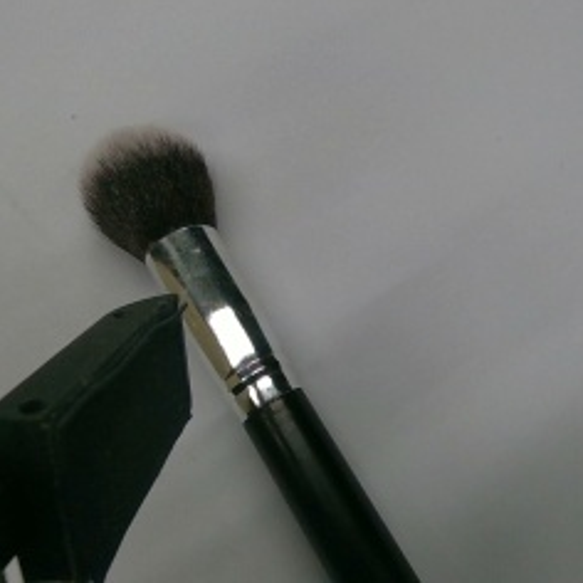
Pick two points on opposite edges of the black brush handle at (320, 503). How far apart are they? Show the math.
Actual size ≈ 1.5 cm
Edges: (297, 518), (356, 482)
Apparent size = √((356 − 297)² + (518 − 482)²) = 69 px
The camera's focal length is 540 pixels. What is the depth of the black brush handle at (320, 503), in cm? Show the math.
Depth = focal length × actual size / apparent size = 540 × 1.5 / 69 = 11.7 cm
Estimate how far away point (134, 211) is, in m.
0.139
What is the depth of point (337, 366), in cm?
14.5
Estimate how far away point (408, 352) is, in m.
0.147
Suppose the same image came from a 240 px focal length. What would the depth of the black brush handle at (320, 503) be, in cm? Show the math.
Depth = focal length × actual size / apparent size = 240 × 1.5 / 69 = 5.2 cm
